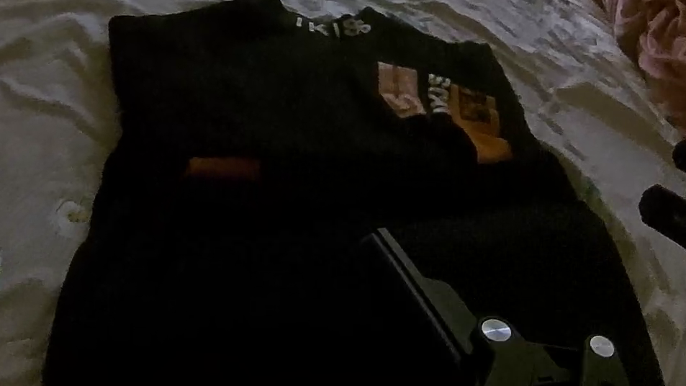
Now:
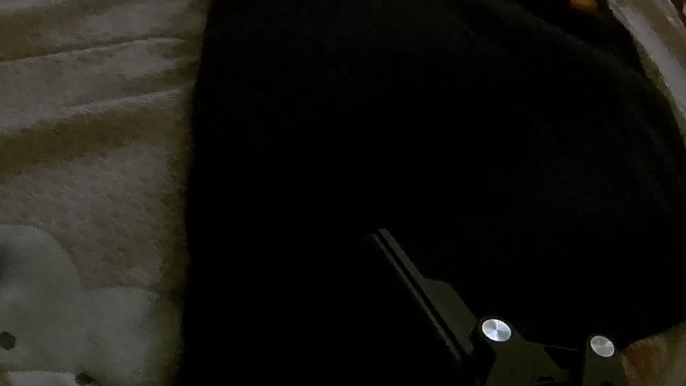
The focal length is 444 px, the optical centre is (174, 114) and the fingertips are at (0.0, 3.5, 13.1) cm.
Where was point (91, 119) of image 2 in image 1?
out of view
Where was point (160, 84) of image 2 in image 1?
[18, 384]
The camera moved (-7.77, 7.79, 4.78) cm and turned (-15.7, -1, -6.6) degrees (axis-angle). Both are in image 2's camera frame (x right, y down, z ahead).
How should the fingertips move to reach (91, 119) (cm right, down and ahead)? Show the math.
In image 1: out of view, so can't triangulate
Depth ≈ 13.8 cm
Right of the camera = (x - centre x) * depth / focal length = (91 - 174) * 13.8 / 444 = -2.6 cm
Down from the camera = (y - centre y) * depth / focal length = (119 - 114) * 13.8 / 444 = 0.2 cm
From the fingertips = (right, down, depth) - fingertips = (-2.6, 0.2, 13.8) - (0.0, 3.5, 13.1) = (-2.6, -3.3, 0.7) cm
Between the fingers? no
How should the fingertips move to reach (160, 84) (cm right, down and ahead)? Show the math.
In image 1: (18, 384)
Lens distortion: too large to triangulate
Depth ≈ 15.3 cm
Right of the camera = (x - centre x) * depth / focal length = (160 - 174) * 15.3 / 444 = -0.5 cm
Down from the camera = (y - centre y) * depth / focal length = (84 - 114) * 15.3 / 444 = -1.0 cm
From the fingertips = (right, down, depth) - fingertips = (-0.5, -1.0, 15.3) - (0.0, 3.5, 13.1) = (-0.5, -4.5, 2.2) cm
Between the fingers? no
